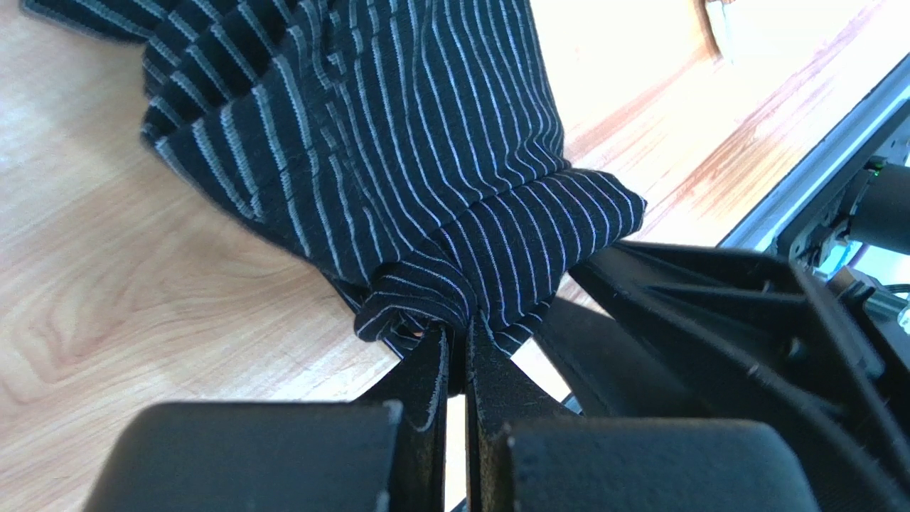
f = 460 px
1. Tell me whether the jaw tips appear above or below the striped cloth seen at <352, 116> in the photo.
below
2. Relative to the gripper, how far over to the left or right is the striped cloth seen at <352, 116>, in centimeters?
2.7 cm left
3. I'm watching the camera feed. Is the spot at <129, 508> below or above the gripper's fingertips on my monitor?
below
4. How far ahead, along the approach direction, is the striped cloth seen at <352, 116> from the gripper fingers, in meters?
0.020 m
